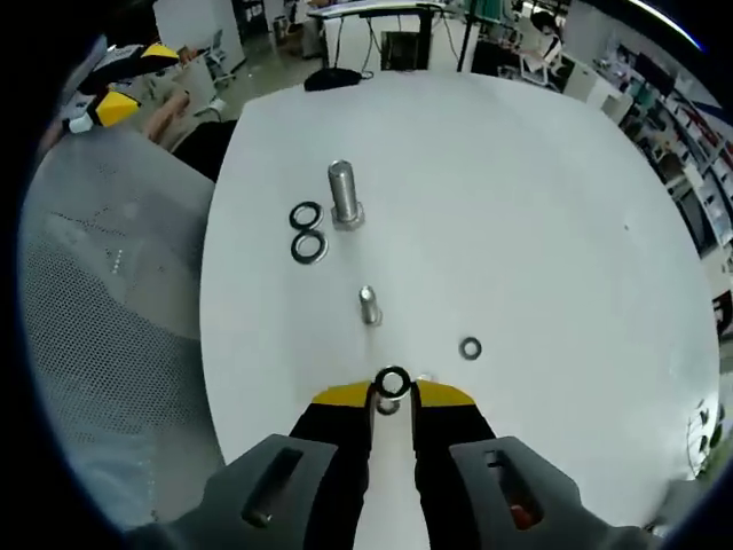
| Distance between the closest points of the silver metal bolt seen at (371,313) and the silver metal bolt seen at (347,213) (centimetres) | 8.0 cm |
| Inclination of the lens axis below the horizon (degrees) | 67° |
